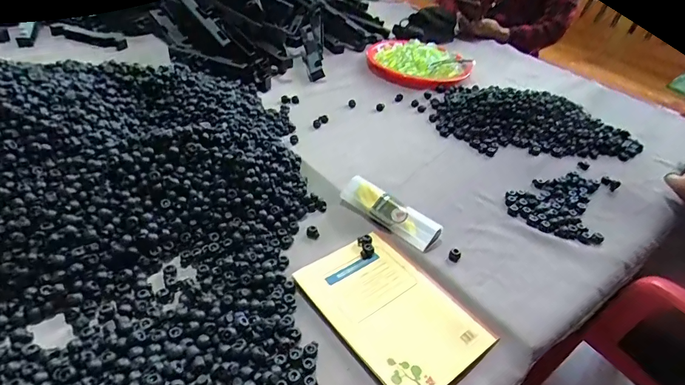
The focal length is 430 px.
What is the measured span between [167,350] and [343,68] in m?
0.828

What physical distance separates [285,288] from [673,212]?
0.650 meters

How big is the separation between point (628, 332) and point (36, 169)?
0.881 meters

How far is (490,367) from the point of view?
0.460 m

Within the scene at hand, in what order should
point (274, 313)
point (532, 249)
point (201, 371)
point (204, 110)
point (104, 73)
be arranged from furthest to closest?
point (104, 73)
point (204, 110)
point (532, 249)
point (274, 313)
point (201, 371)

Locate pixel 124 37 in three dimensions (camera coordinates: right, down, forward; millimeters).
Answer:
(-579, -411, 1135)

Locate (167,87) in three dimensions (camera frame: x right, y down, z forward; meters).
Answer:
(-0.313, -0.188, 0.766)

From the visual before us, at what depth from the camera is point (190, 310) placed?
457 millimetres

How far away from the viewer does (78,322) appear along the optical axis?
452 millimetres

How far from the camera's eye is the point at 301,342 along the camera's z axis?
1.530ft

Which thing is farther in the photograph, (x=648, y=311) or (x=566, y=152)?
(x=566, y=152)

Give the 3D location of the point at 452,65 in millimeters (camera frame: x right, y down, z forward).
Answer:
(277, -320, 1080)

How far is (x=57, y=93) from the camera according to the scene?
64.4 centimetres

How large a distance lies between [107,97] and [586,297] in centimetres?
79.8

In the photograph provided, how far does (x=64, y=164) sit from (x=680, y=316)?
844mm

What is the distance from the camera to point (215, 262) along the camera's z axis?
1.748 ft

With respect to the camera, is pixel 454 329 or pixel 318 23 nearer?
pixel 454 329

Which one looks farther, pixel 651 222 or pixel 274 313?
pixel 651 222

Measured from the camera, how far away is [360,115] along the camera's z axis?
34.54 inches

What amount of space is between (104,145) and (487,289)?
533 millimetres

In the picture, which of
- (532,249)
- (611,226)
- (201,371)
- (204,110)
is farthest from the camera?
(204,110)

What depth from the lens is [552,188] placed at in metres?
0.713

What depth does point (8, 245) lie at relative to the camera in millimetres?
480
